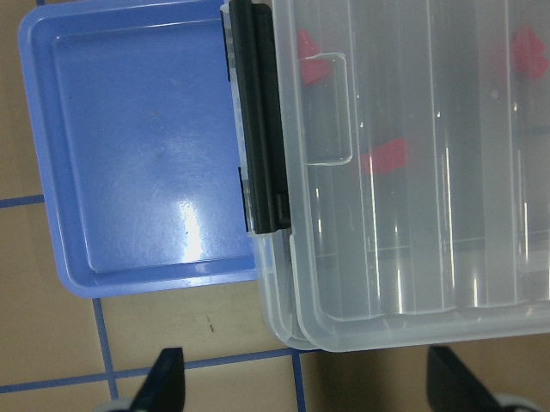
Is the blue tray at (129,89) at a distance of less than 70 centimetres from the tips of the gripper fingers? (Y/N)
Y

